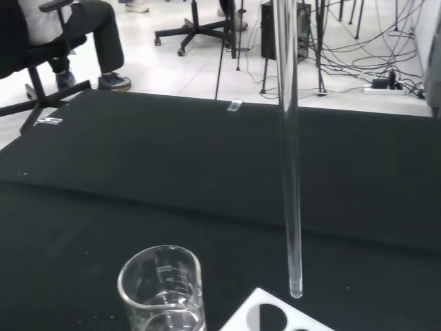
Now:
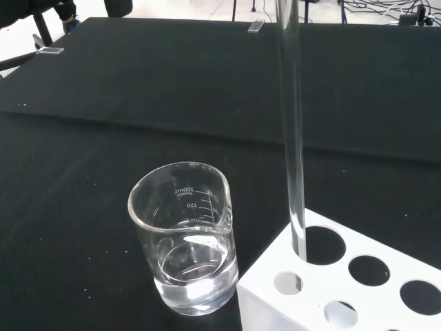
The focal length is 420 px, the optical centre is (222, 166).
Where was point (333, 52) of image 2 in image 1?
[299, 134]
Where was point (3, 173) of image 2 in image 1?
[4, 240]
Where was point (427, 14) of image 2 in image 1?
[397, 80]
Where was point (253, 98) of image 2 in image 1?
[228, 175]
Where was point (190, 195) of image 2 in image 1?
[169, 271]
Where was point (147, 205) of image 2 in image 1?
[132, 281]
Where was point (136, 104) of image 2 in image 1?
[125, 177]
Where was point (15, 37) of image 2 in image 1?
[8, 86]
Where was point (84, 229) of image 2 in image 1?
[76, 295]
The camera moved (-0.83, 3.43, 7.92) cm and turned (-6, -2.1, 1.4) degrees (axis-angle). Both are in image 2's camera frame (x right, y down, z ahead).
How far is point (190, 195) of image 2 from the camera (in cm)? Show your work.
Match in image 1: (169, 271)
Lens distortion: small
Without the rotation = (169, 271) rotated by (6, 2.1, -1.4) degrees = (187, 226)
Parallax in y = 226 - 195 = 31 px
Pixels from centre = 226 - 166 = 60 px
Depth = (focal length * move down - pixels from centre * move ahead) / parallax = (420 * 3.43 - 60 * 7.92) / 31 = (1440.6 - 475.2) / 31 = 965.4 / 31 = 31.1 cm
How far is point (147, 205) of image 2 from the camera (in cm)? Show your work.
Match in image 1: (132, 281)
Lens distortion: small
Without the rotation = (132, 281) rotated by (6, 2.1, -1.4) degrees = (152, 236)
Parallax in y = 236 - 205 = 31 px
Pixels from centre = 236 - 166 = 70 px
Depth = (focal length * move down - pixels from centre * move ahead) / parallax = (420 * 3.43 - 70 * 7.92) / 31 = (1440.6 - 554.4) / 31 = 886.2 / 31 = 28.6 cm
